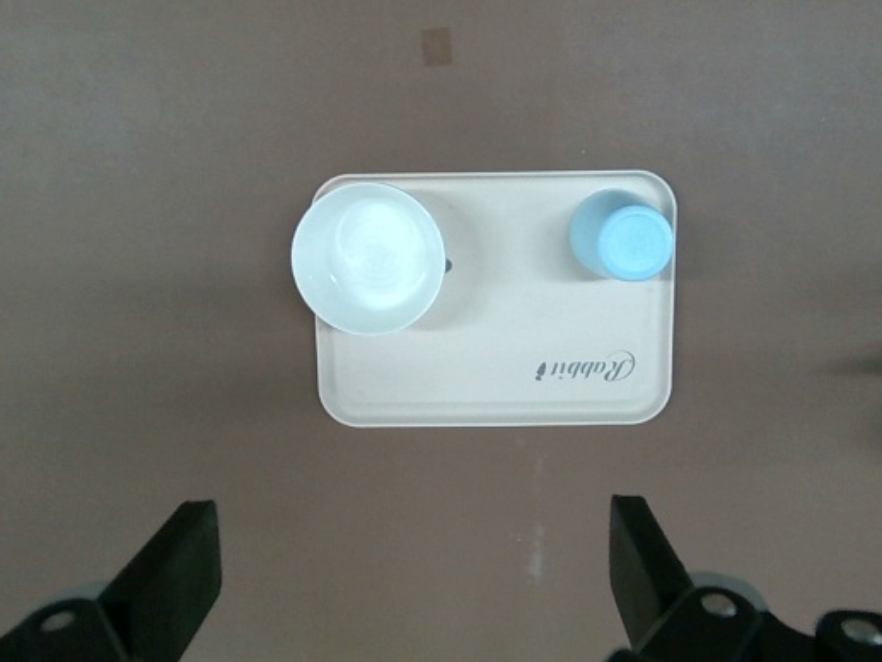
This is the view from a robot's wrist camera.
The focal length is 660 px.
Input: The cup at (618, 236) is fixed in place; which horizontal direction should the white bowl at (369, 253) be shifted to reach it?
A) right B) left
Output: A) right
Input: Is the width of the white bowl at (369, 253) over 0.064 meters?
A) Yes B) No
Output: A) Yes
